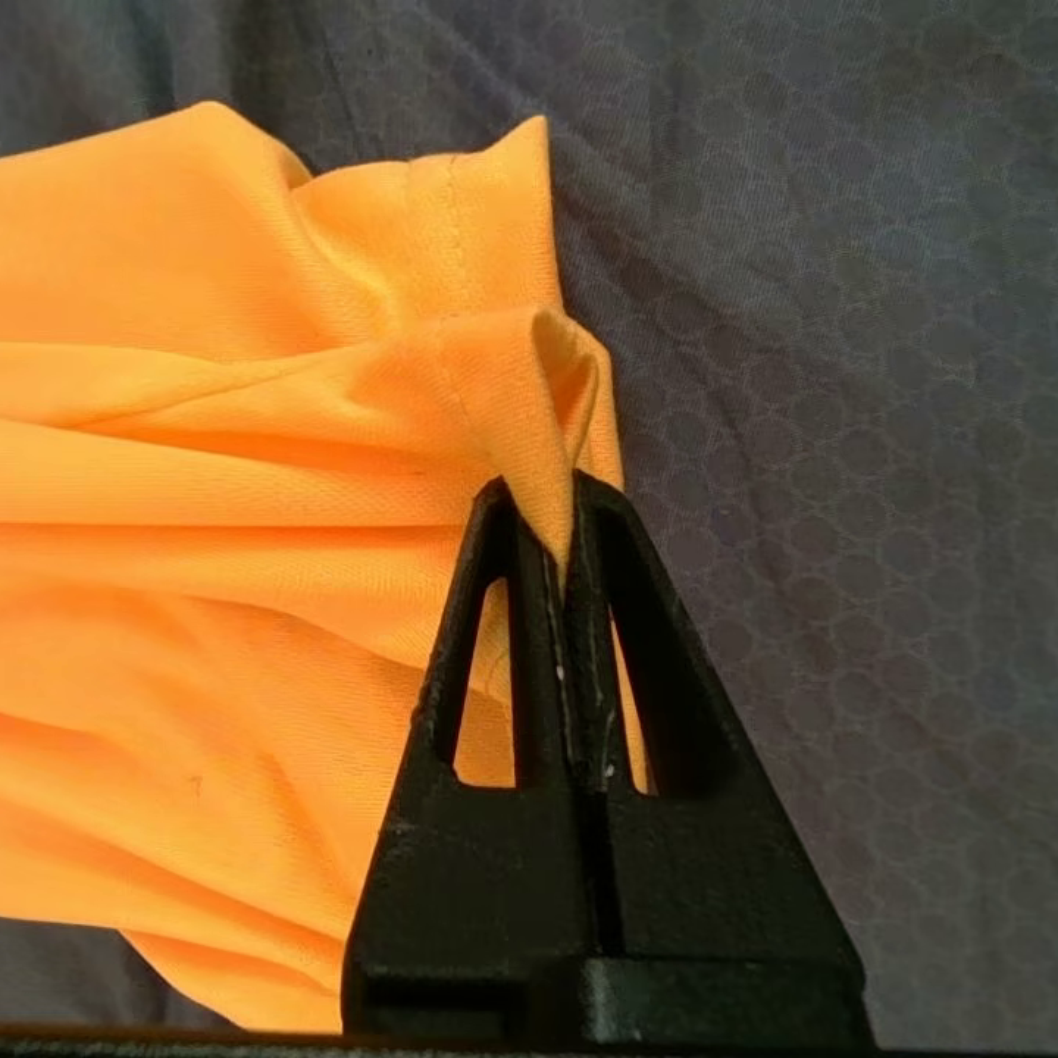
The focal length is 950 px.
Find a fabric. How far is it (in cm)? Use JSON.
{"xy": [27, 431], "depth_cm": 16.0}
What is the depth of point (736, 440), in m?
0.146
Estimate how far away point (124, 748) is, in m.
0.178
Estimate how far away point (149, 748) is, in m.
0.176
